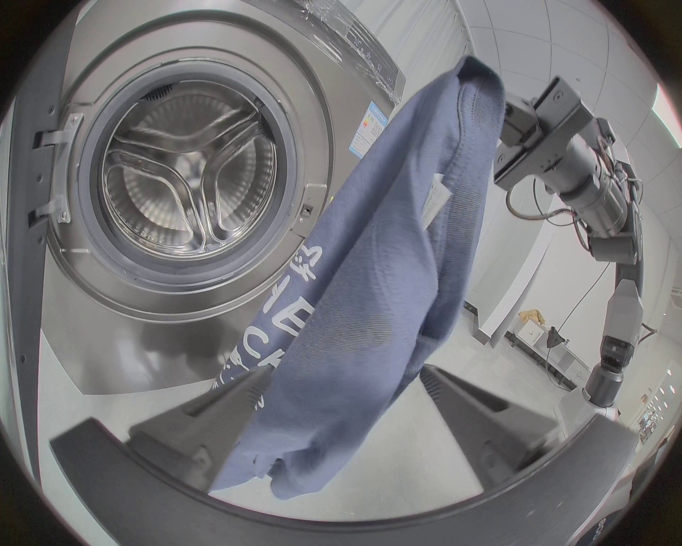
closest between the surface at <309, 170> and the surface at <505, 250>: the surface at <309, 170>
the surface at <259, 236> z distance from camera: 30.7 cm
distance from the surface at <247, 176> to the surface at <259, 236>: 31.1 cm
the surface at <350, 135> camera distance: 28.8 cm
